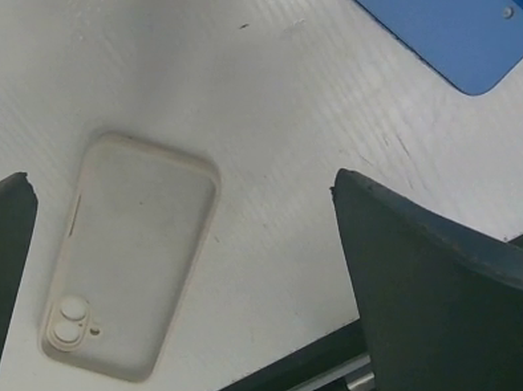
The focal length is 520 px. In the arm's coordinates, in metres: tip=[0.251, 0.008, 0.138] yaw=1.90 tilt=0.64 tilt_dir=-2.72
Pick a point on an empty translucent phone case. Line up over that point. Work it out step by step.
Empty translucent phone case: pixel (130, 253)
Where the gripper would land: (203, 96)
Offset right in the picture ≈ -0.042 m
Offset up in the picture ≈ -0.092 m
Picture right, in the arm's axes = (cos(yaw), sin(yaw)) = (cos(1.90), sin(1.90)) = (-0.323, 0.946)
Picture up, in the arm's axes = (-sin(yaw), cos(yaw)) = (-0.946, -0.323)
Move = offset right × picture right + offset up × picture up = -0.042 × (-0.323, 0.946) + (-0.092) × (-0.946, -0.323) = (0.101, -0.010) m
New position = tip + move = (0.251, 0.008) + (0.101, -0.010) = (0.352, -0.002) m
Length of the move = √(0.101² + (-0.010)²) = 0.101 m
Lined up already (within 0.02 m)? 0.101 ≥ 0.02, so no
